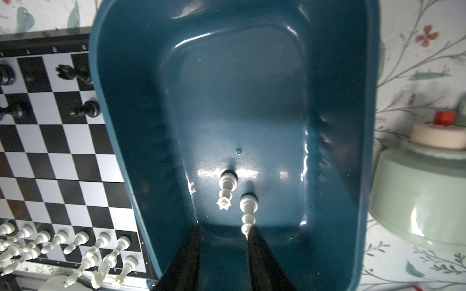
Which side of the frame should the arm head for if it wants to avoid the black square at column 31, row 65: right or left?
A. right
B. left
A.
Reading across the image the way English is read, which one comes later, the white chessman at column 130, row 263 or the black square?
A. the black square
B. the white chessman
B.
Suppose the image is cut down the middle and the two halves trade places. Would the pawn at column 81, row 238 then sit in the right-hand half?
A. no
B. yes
B.
